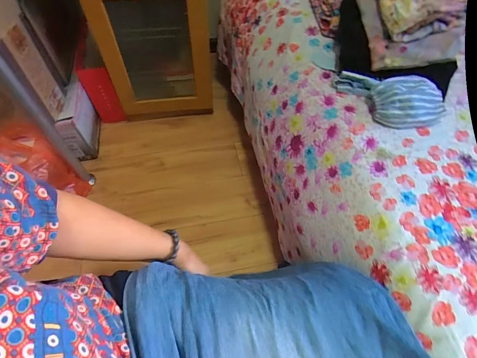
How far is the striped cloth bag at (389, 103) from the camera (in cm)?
54.3
